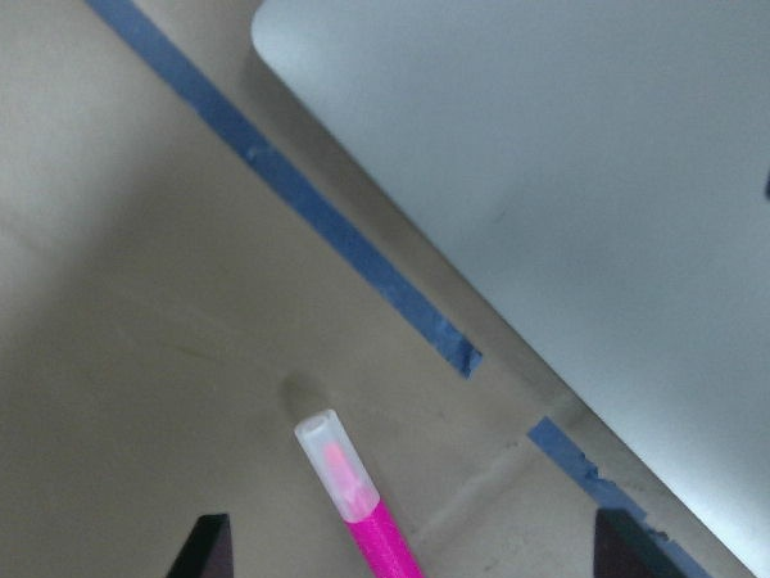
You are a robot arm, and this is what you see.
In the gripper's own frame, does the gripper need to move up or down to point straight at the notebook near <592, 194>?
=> Up
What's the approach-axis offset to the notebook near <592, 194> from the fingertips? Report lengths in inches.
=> 1.6in
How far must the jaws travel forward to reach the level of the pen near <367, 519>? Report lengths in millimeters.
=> 42mm
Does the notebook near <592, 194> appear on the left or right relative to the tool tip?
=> Right
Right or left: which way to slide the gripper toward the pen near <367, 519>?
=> Left
